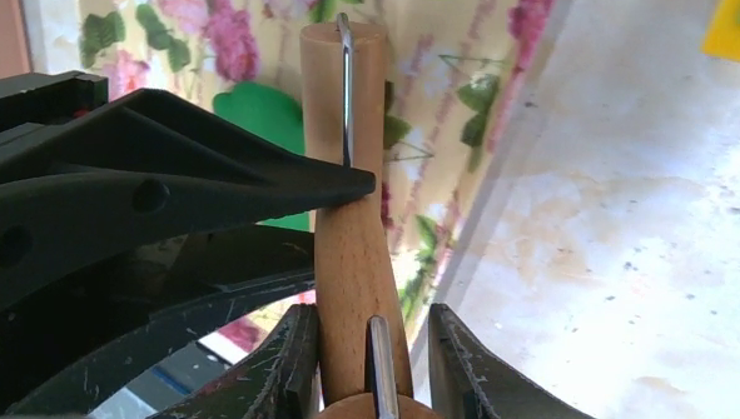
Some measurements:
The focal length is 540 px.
The point at <657, 389> or the point at <158, 208>, farther from camera?
The point at <657, 389>
Depth-wise, which is further back, the point at <699, 383> or the point at <299, 279>?
The point at <699, 383>
Which of the two, the point at <58, 329> or the point at <284, 59>, is further from the camera?
The point at <284, 59>
What's the camera depth reading for the point at <421, 150>?
About 22.5 centimetres
